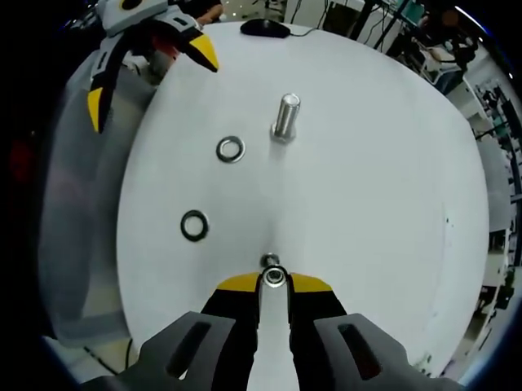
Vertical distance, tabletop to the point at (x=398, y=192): 0.0 inches
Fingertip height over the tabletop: 2.2 inches
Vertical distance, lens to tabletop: 7.4 inches
